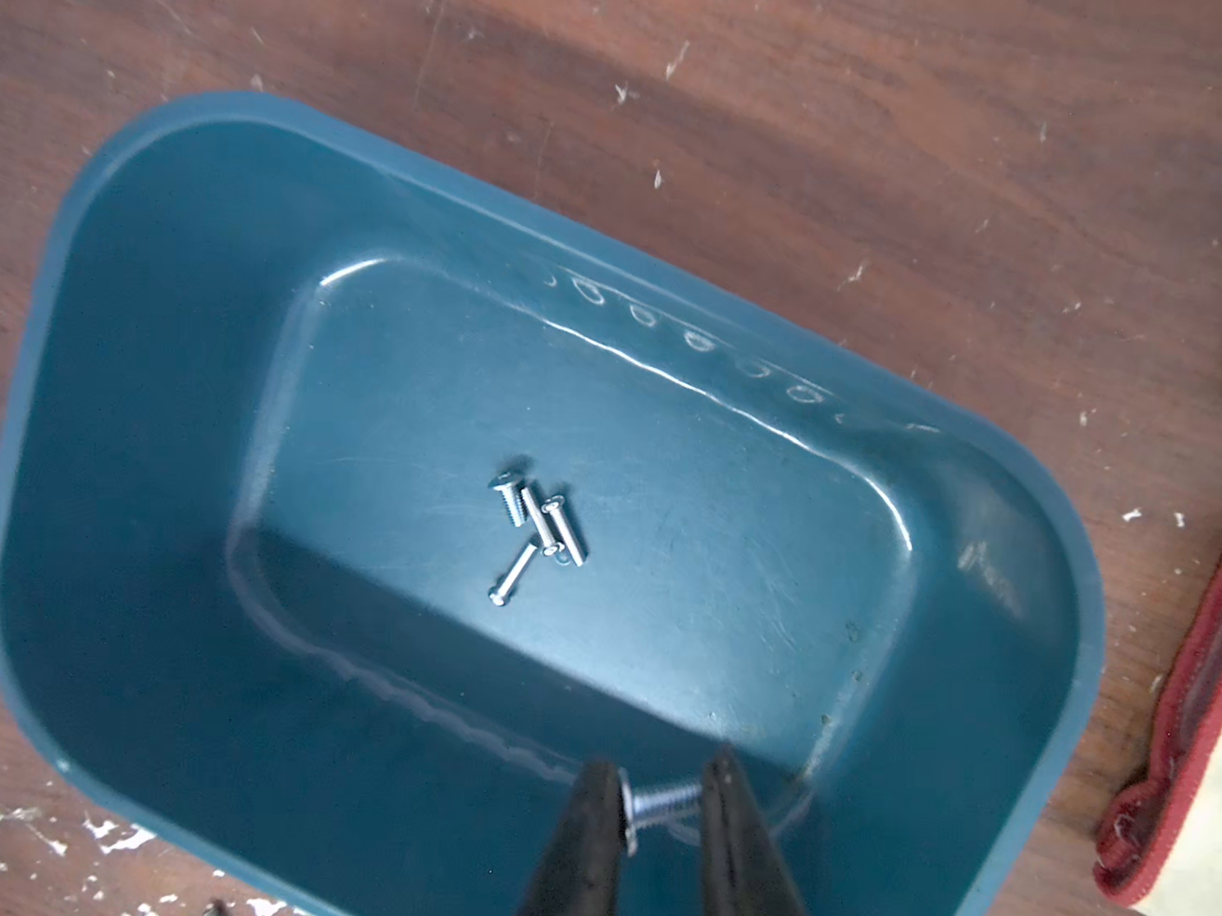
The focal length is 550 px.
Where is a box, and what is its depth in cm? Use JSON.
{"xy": [116, 428], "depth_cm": 14.3}
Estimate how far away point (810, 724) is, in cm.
18.9
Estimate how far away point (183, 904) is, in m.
0.221
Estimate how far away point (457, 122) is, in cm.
17.6
